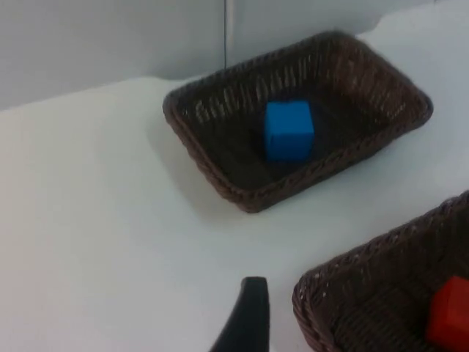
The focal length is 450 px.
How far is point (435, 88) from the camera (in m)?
0.672
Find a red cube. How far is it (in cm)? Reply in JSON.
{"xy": [448, 320], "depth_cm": 39.4}
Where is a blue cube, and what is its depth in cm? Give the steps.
Pixel: (287, 130)
Opposite edges: (289, 102), (289, 162)
Size in the image = 162 - 102 = 60 px
True size ≈ 7.3 cm
Distance from the camera = focal length × true size / size in the image = 450 × 7.3 / 60 = 54.8 cm
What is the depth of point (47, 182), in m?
0.553
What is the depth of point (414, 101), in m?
0.557
